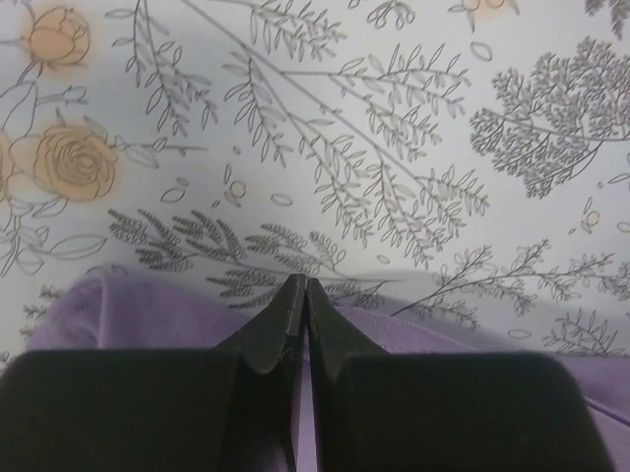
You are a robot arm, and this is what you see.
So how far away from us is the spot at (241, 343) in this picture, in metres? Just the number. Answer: 0.082
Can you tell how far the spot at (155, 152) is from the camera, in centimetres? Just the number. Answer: 13.5
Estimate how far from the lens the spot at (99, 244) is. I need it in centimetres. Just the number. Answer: 14.2
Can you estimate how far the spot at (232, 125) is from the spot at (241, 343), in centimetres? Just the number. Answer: 8.3
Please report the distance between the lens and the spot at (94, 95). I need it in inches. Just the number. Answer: 5.0
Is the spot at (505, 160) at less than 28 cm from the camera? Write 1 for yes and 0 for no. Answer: 1
